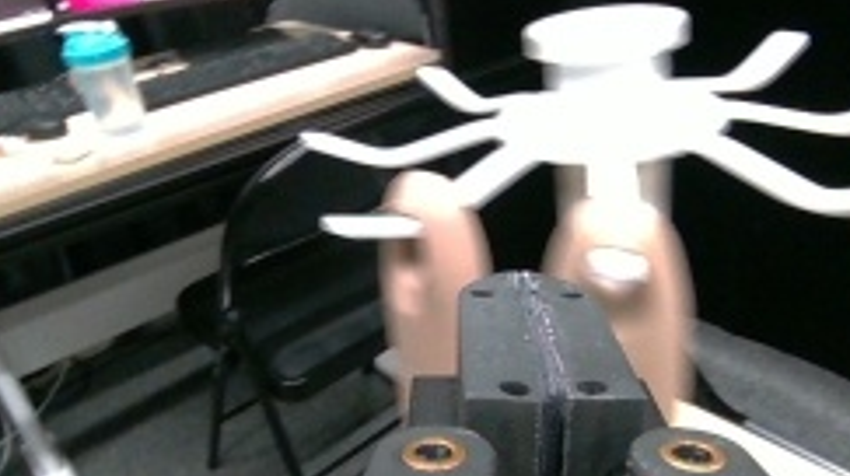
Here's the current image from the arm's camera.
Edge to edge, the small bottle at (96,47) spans 9 centimeters.
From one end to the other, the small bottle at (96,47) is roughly 16 centimeters.
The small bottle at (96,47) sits 113 centimeters from the camera.
